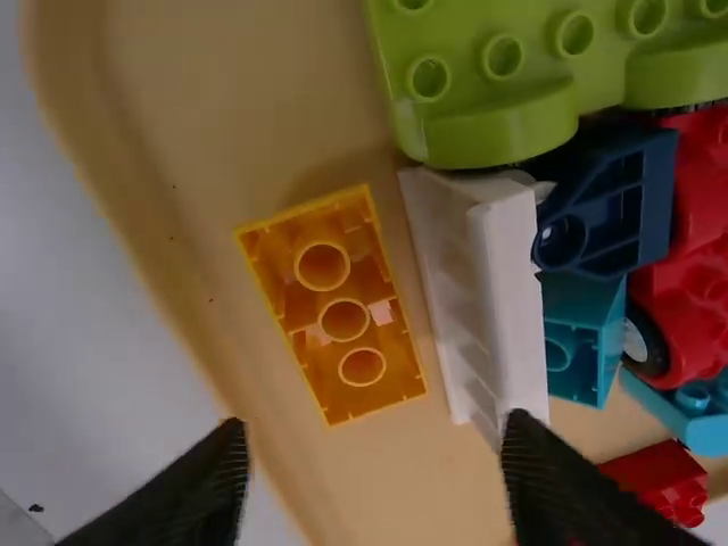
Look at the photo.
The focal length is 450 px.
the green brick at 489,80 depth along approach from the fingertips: 3.4 cm
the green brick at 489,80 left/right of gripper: Right
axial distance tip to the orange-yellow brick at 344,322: 3.3 cm
